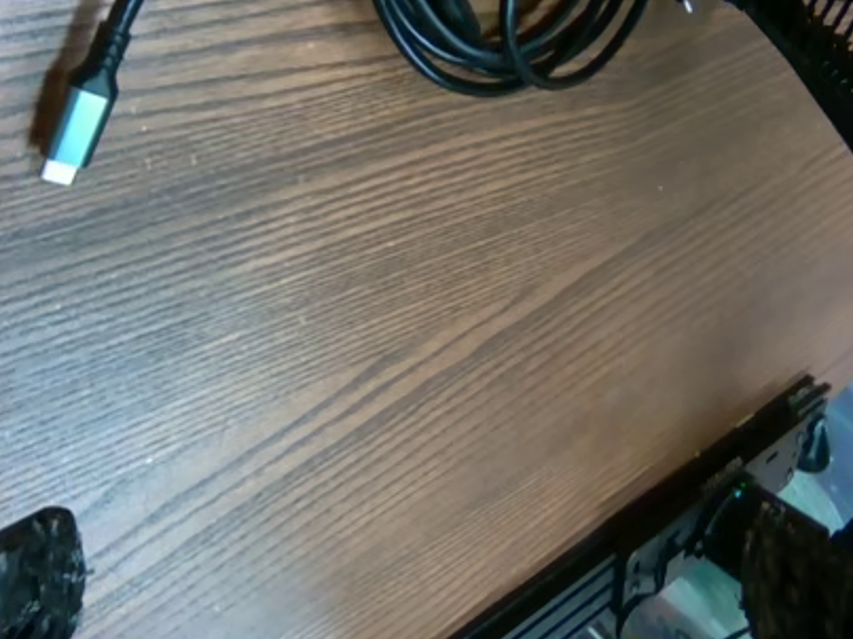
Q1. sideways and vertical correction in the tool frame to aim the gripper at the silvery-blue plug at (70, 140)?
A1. Move the gripper 8.5 cm to the left and 3.5 cm up.

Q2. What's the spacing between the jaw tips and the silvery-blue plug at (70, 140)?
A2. My estimate: 13.4 cm.

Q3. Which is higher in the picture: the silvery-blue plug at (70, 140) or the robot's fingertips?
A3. In the picture, the silvery-blue plug at (70, 140) appears higher than the robot's fingertips.

